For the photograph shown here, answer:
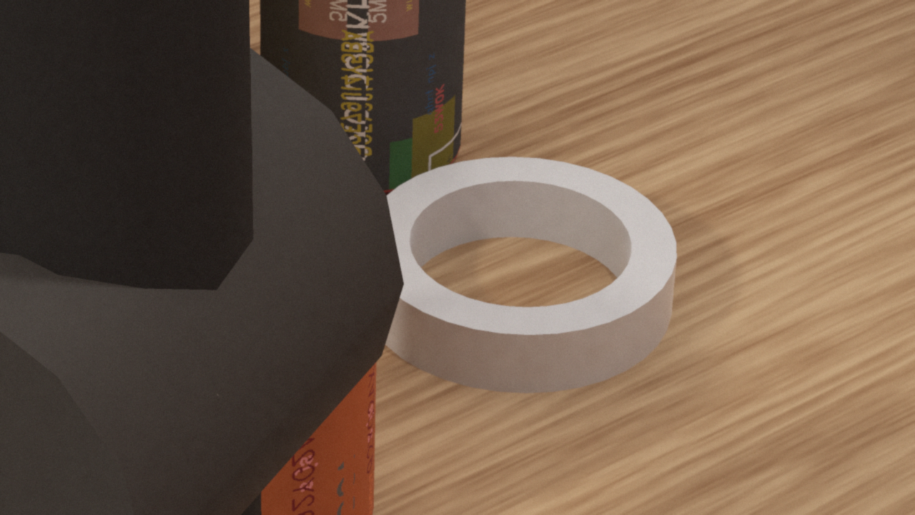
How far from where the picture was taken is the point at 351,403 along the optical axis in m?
0.865

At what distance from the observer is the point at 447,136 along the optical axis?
3.513 ft

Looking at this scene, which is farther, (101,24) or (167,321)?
(167,321)

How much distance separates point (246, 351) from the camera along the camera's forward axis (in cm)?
64.4

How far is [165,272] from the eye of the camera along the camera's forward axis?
62.7 cm

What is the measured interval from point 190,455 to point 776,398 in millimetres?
386

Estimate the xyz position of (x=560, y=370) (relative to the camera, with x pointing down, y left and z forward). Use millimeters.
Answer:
(37, -34, 973)

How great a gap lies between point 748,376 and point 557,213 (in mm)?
100

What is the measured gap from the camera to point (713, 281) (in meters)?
1.032

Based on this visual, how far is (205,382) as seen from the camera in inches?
24.82

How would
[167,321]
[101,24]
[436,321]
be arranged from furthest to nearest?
[436,321]
[167,321]
[101,24]

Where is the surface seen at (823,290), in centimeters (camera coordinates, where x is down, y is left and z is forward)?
(1.1, -12.8, 103.0)

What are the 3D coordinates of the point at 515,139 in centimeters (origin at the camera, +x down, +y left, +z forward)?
(-4.4, -2.2, 110.4)

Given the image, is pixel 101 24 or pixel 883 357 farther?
pixel 883 357

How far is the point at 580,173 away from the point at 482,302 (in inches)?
3.42

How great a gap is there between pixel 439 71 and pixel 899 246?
0.576 feet

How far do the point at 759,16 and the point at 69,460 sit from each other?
0.623m

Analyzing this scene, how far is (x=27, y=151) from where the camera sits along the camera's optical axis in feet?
1.971

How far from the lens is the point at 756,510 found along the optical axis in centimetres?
93.0

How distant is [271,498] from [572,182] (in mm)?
220

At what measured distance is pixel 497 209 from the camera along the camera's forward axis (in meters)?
1.043

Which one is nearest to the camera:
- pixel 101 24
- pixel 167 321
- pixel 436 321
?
pixel 101 24

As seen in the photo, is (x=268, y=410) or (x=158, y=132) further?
(x=268, y=410)
